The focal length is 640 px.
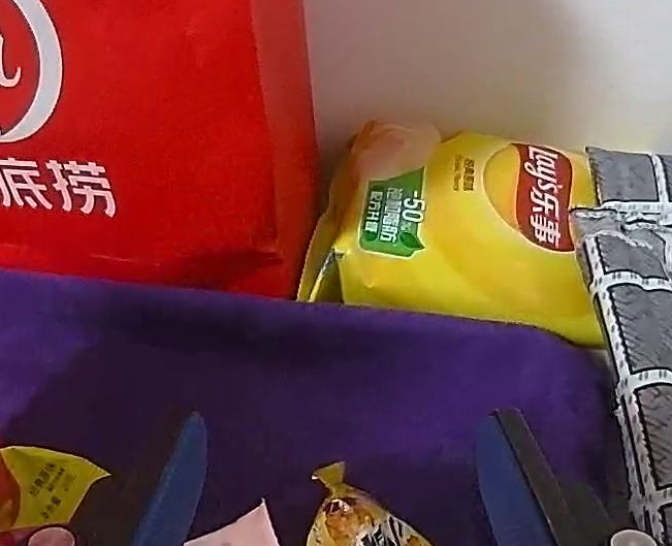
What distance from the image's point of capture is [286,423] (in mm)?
255

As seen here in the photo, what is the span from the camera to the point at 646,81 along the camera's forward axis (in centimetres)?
30.0

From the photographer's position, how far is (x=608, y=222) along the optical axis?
9.76 inches

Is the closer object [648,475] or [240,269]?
[648,475]

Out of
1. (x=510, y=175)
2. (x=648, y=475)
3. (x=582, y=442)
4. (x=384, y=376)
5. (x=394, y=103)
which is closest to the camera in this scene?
(x=648, y=475)

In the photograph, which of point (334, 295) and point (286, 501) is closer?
point (286, 501)

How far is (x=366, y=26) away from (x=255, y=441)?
201mm

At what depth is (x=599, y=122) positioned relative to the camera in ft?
1.054

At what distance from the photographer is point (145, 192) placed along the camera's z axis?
0.761 ft

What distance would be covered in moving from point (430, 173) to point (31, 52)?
0.182m

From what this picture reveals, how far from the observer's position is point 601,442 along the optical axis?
0.222m

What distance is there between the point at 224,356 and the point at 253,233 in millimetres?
61

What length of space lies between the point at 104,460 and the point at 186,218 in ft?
0.352

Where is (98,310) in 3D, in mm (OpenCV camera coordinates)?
(-108, 17, 274)

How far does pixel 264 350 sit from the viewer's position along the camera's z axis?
267mm

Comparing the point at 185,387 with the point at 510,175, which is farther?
the point at 510,175

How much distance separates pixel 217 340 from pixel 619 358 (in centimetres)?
16.3

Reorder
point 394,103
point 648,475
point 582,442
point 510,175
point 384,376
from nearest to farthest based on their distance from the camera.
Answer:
point 648,475
point 582,442
point 384,376
point 510,175
point 394,103

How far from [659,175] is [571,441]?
137 mm

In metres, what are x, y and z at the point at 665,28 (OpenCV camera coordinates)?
(0.168, -0.124, 0.276)

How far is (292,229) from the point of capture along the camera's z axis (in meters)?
0.264

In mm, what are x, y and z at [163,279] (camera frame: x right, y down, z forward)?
(-74, 3, 267)

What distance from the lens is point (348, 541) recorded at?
0.172 meters
